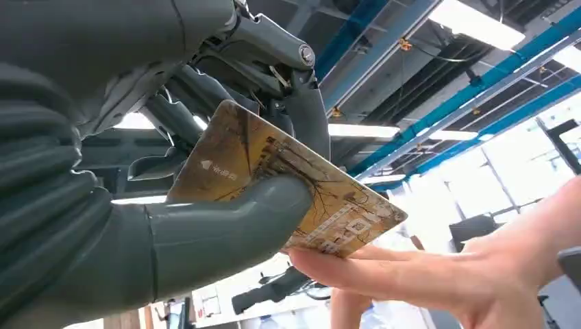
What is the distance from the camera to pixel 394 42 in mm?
2197

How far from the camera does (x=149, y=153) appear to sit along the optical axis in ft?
11.081

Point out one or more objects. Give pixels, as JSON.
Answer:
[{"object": "card", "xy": [335, 197]}]

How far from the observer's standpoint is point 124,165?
11.015ft
